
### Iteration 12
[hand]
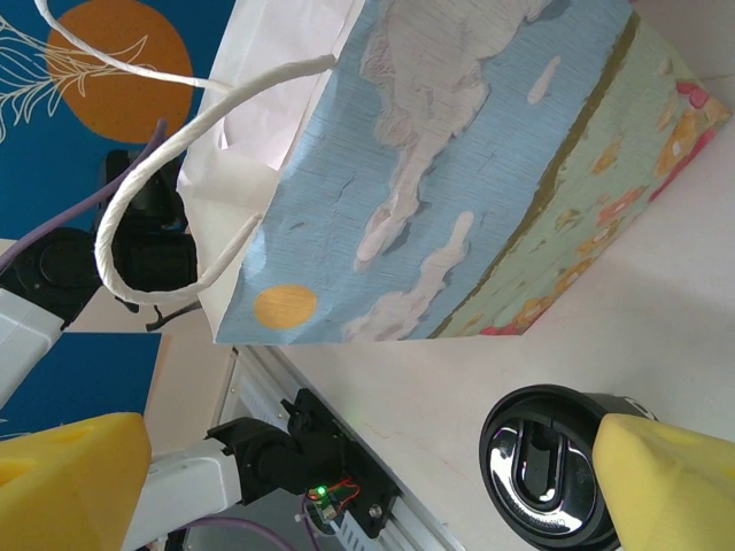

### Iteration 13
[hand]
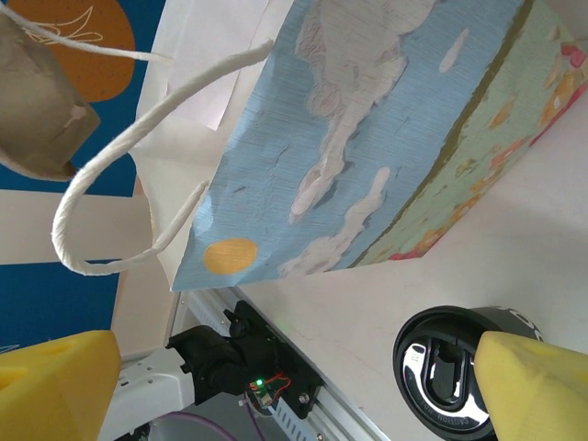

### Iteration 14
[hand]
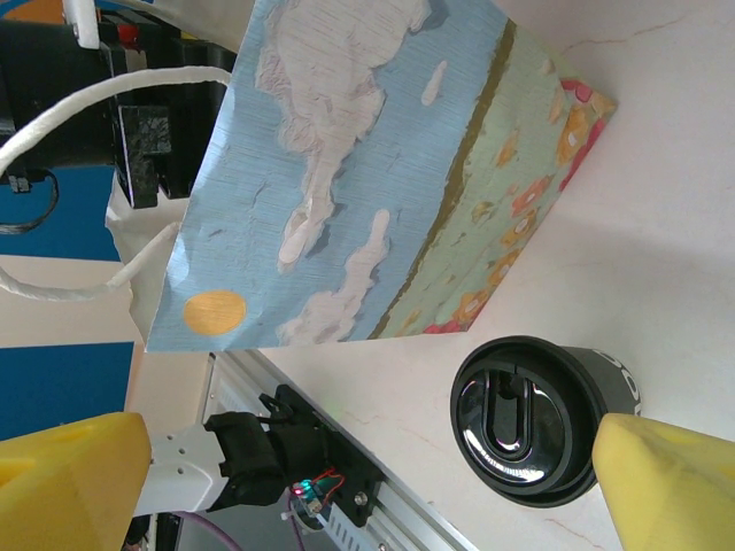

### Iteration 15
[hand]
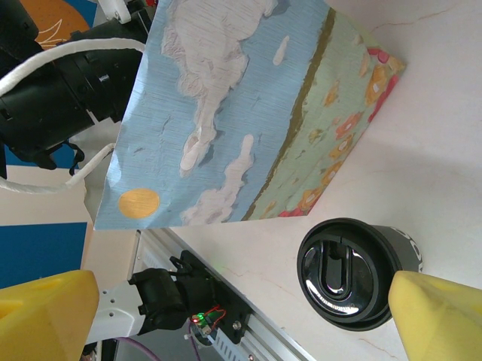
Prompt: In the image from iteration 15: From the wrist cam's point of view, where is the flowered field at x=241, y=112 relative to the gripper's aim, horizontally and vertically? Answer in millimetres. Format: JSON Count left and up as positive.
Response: {"left_mm": 1, "up_mm": 19}

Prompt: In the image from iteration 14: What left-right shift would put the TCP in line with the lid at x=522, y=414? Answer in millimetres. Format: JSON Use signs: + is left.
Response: {"left_mm": -77}


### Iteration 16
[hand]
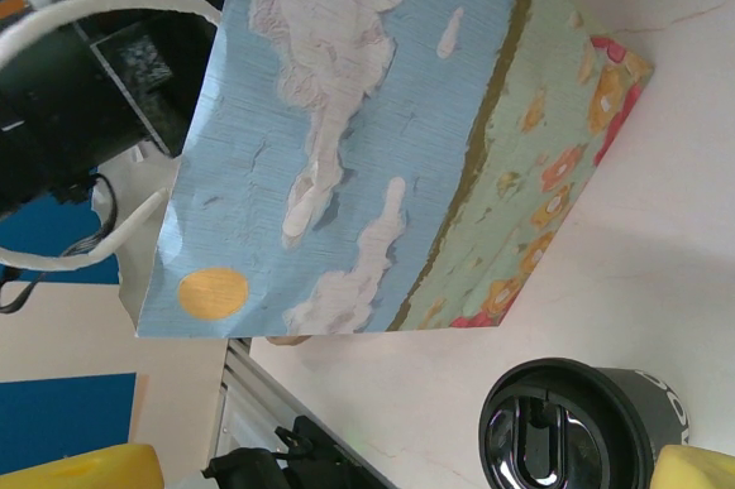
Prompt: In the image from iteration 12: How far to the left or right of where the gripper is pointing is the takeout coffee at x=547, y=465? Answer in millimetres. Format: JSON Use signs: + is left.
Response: {"left_mm": -92}

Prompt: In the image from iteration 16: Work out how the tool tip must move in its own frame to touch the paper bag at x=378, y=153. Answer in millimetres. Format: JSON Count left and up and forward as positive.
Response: {"left_mm": 12, "up_mm": 28, "forward_mm": 157}


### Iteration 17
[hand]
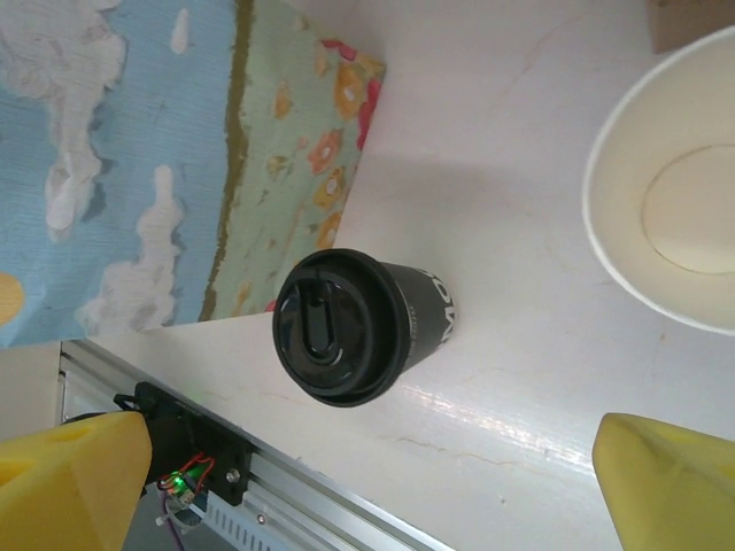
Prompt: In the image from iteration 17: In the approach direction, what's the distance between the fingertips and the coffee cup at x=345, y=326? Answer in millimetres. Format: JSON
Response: {"estimate_mm": 128}

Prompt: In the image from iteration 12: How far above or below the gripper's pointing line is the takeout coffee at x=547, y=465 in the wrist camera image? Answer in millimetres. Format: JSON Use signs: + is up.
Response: {"up_mm": -119}

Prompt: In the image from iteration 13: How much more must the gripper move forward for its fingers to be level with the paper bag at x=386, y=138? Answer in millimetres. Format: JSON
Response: {"estimate_mm": 118}

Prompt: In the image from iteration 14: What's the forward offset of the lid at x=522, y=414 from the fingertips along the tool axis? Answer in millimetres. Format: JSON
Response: {"estimate_mm": 103}

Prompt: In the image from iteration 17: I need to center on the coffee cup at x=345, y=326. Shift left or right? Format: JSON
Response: {"estimate": "left"}

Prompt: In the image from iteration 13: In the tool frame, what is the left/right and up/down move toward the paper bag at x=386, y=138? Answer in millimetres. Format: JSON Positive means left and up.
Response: {"left_mm": -46, "up_mm": 26}

